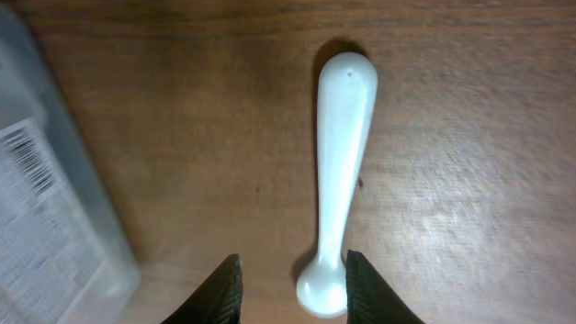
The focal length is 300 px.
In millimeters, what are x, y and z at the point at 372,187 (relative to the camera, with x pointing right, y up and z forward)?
(40, -12, 142)

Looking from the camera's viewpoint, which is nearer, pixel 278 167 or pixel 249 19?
pixel 249 19

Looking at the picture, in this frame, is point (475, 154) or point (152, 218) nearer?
point (475, 154)

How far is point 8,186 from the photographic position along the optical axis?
4.14 inches

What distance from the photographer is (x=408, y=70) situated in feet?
0.374

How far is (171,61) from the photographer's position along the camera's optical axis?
124mm

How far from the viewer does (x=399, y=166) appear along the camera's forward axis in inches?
5.30

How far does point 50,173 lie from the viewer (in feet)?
0.405

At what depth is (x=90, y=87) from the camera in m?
0.134

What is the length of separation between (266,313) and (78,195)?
13.7 centimetres

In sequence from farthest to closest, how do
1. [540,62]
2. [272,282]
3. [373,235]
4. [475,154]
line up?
[272,282] → [373,235] → [475,154] → [540,62]

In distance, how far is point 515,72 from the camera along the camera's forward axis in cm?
11.0

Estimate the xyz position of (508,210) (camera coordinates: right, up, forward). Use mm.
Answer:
(103, -23, 139)

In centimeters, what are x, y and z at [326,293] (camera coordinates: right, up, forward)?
(2.3, -7.8, 17.6)

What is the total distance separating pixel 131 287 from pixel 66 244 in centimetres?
7.7

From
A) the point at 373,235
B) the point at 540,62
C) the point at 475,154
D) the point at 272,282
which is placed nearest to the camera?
the point at 540,62

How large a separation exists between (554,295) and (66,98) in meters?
0.269

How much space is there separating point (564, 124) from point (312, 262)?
5.16 inches

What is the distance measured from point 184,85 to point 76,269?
9.7cm

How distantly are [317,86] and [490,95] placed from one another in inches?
2.63

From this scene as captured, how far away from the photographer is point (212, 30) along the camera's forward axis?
0.379 ft

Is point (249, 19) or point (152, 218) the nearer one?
point (249, 19)

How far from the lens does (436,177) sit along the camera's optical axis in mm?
135
